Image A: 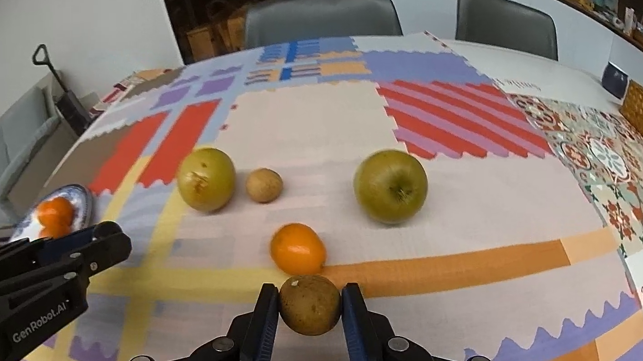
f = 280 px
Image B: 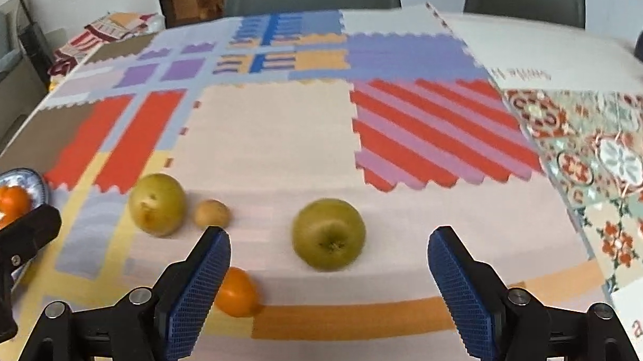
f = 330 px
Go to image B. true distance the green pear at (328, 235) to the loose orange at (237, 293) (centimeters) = 6.7
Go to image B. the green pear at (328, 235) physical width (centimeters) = 4.7
